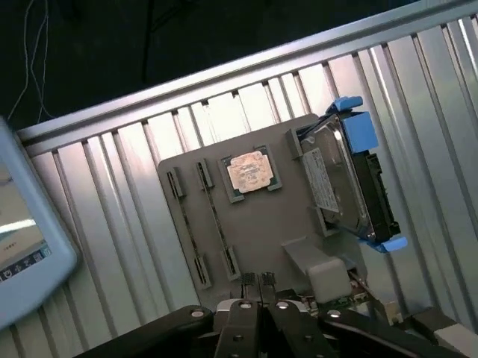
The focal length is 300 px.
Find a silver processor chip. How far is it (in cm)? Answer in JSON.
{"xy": [250, 172], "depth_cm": 34.6}
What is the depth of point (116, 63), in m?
1.172
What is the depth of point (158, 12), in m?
1.162
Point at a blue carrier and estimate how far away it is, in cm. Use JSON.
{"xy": [359, 127], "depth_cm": 21.0}
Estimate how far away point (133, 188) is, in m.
0.369
